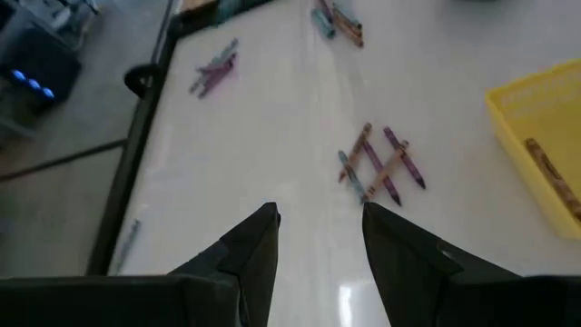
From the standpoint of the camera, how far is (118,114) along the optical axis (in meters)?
2.09

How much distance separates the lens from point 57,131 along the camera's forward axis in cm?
238.2

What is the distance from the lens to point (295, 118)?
460 millimetres

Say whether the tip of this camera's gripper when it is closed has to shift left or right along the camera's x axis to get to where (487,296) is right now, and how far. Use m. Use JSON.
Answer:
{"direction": "right", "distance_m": 0.021}

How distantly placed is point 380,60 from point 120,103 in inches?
88.54

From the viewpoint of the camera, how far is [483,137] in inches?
13.02

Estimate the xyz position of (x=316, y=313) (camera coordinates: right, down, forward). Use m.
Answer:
(0.025, 0.162, 0.321)

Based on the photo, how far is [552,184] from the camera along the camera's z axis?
0.28m

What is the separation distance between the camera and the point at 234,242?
0.07m

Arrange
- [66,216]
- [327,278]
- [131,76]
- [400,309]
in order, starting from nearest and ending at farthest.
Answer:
[400,309], [327,278], [131,76], [66,216]

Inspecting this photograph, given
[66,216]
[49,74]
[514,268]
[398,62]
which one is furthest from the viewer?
[49,74]

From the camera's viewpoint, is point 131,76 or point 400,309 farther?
point 131,76

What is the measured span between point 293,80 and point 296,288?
328 mm

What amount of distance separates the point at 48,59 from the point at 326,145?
10.596 feet

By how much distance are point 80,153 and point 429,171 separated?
7.874 ft

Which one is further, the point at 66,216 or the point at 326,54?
the point at 66,216

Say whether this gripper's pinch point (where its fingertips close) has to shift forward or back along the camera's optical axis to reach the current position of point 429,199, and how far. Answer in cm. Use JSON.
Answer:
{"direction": "forward", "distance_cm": 21.6}

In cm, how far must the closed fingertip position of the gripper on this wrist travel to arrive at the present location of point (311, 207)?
27.5

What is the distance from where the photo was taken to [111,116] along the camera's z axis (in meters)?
2.12

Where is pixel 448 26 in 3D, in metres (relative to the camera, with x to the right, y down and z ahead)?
(0.223, -0.200, 0.417)

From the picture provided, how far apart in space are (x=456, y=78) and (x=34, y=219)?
8.296 ft

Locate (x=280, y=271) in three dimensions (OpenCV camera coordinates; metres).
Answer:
(-0.015, 0.128, 0.360)

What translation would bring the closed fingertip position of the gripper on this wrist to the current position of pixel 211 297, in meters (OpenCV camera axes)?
(-0.023, 0.001, -0.064)

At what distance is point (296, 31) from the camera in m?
0.55

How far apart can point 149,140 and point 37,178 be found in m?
2.27

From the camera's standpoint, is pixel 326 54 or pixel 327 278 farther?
pixel 326 54

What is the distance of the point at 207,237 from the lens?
428mm
